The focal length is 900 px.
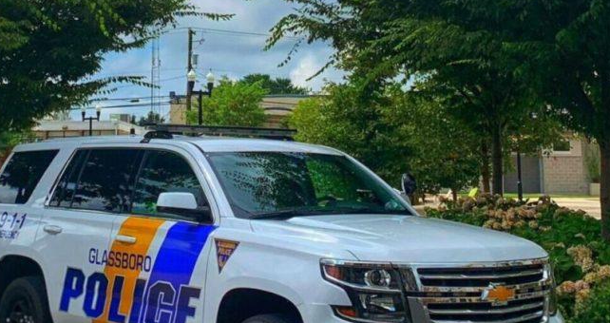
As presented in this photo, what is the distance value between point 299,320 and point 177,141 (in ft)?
6.45

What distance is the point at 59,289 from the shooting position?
685 centimetres

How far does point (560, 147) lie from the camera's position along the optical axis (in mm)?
24237

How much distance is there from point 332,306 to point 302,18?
400 inches

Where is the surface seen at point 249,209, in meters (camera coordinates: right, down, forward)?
(-0.37, 0.32, 5.92)

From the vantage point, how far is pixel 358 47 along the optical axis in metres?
14.3

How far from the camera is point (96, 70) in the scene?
14199 mm

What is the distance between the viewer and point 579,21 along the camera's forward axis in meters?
8.16

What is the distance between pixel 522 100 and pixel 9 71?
25.1 feet

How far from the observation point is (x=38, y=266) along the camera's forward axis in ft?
23.9

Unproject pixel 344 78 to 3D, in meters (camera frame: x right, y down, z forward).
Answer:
(0.89, -1.89, 20.31)

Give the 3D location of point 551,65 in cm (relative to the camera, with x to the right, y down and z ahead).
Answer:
(241, -95, 885)

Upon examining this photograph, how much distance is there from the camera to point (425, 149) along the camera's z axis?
22.8 m

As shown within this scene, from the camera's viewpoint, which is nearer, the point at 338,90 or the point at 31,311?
the point at 31,311

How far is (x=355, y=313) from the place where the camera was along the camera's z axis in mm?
4988

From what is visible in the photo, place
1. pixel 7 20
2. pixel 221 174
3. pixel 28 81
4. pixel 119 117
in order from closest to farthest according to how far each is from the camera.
1. pixel 221 174
2. pixel 7 20
3. pixel 28 81
4. pixel 119 117

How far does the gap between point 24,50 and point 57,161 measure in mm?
6441

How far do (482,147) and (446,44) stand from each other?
489 inches

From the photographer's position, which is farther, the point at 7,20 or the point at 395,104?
the point at 395,104

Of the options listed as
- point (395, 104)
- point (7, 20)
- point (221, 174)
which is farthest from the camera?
point (395, 104)

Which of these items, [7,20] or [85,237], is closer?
[85,237]

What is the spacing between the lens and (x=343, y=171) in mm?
7035

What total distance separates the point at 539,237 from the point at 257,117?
41.8 m
